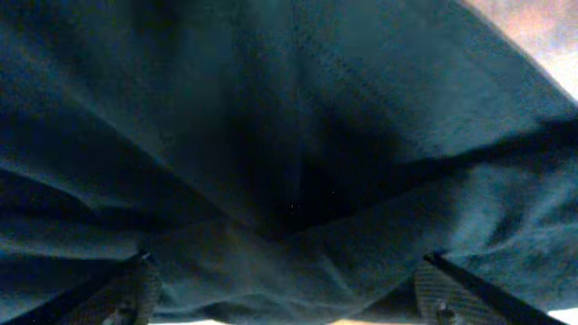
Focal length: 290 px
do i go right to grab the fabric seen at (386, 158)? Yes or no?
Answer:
Yes
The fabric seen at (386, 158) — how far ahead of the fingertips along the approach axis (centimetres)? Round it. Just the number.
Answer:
1
